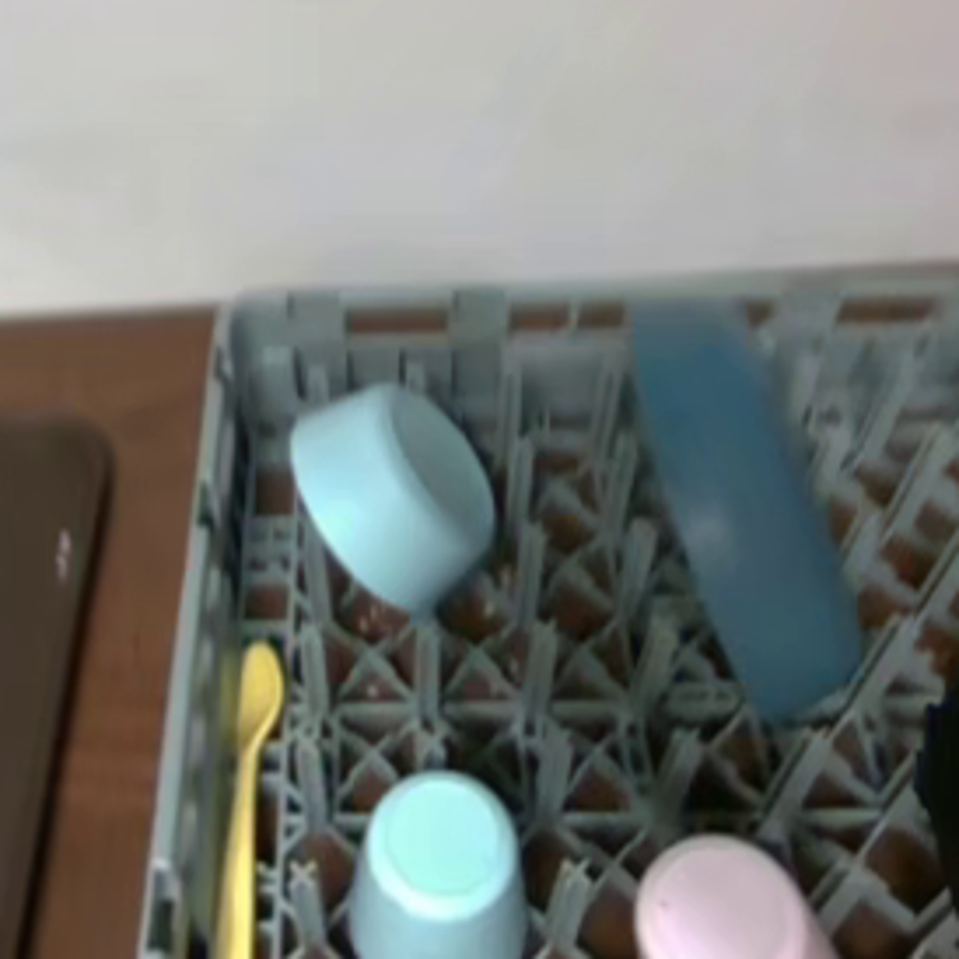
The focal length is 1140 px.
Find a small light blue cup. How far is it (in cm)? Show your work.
Position in the image: (435, 915)
Opposite edges: (355, 880), (519, 880)
Size in pixels = 519 - 355 = 164 px
Physical size ≈ 6.2 cm
Distance from the camera = focal length × physical size / size in pixels = 1140 × 6.2 / 164 = 43.1 cm
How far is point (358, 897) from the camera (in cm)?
45.6
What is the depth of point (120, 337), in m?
0.779
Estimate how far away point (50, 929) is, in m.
0.515
